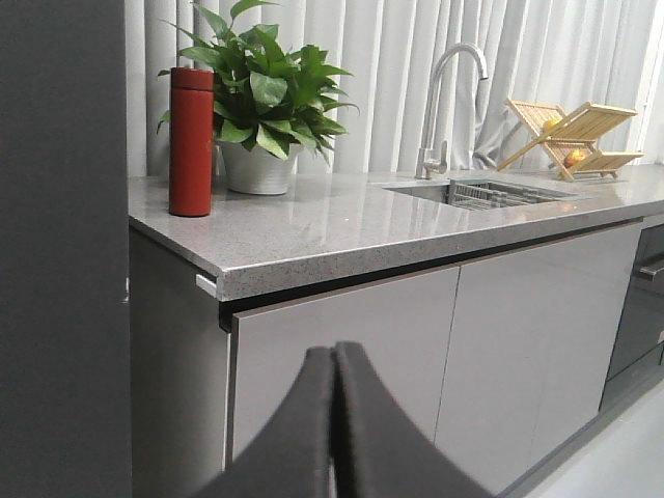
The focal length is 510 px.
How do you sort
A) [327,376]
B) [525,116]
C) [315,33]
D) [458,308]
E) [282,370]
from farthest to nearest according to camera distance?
[525,116] > [315,33] > [458,308] > [282,370] > [327,376]

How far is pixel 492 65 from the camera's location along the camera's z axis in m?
1.991

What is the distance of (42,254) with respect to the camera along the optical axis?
18.08 inches

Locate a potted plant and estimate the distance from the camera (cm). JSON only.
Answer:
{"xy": [260, 104], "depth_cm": 92.2}

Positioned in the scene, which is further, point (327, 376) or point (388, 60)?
point (388, 60)

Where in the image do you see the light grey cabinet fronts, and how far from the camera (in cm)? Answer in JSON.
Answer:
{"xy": [399, 337], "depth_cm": 86.8}

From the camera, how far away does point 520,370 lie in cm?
123.0

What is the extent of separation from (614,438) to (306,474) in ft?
7.018

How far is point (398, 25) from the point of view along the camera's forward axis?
1.547 m

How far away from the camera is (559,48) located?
2.194 metres

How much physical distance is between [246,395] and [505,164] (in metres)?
1.671

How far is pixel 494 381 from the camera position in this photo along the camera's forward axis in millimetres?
1148

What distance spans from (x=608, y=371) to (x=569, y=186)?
24.81 inches

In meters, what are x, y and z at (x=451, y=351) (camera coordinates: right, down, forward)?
(0.226, 0.221, 0.994)

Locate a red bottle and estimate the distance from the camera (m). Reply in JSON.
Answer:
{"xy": [192, 140], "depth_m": 0.792}

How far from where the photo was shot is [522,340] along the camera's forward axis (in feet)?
3.909

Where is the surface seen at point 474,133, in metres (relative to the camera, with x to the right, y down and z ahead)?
(0.544, -0.412, 2.001)

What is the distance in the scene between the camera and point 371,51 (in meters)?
1.495

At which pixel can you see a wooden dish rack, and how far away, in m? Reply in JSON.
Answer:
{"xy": [571, 136], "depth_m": 1.974}

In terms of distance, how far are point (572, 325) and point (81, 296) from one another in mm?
1267

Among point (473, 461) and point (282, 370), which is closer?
point (282, 370)
